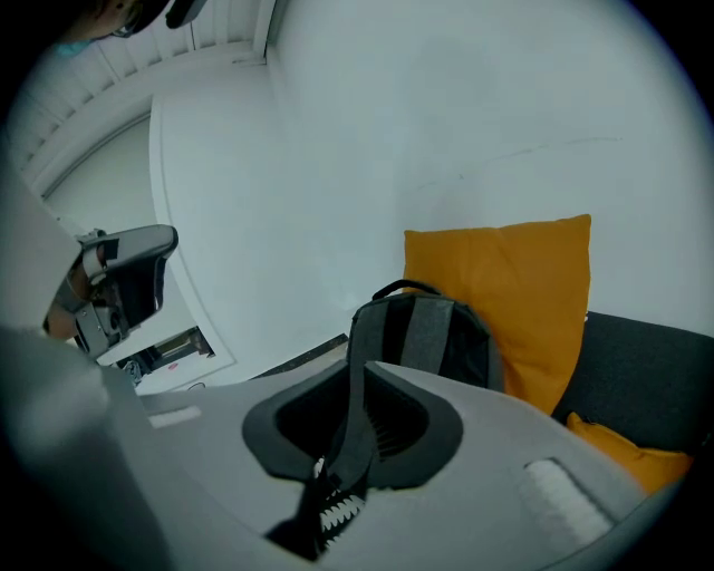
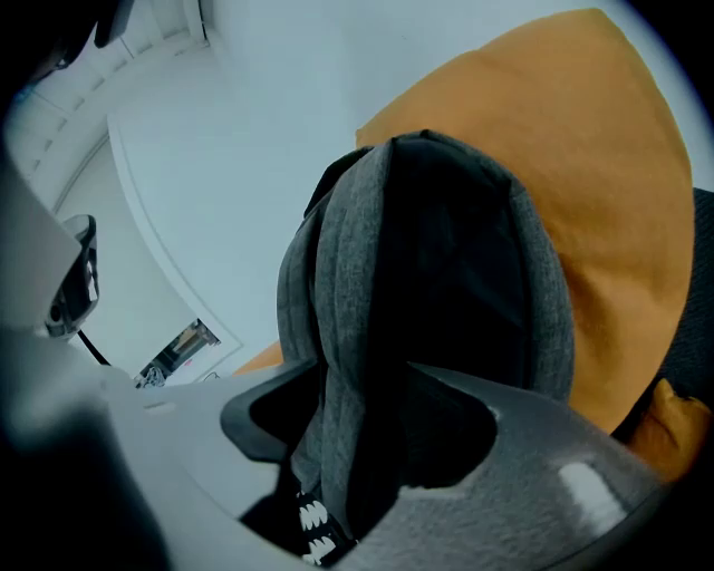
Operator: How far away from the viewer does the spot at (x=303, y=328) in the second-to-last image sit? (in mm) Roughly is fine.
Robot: 1188
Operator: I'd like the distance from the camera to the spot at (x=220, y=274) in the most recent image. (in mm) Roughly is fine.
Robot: 881
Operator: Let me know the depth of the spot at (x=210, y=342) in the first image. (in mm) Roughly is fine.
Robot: 897
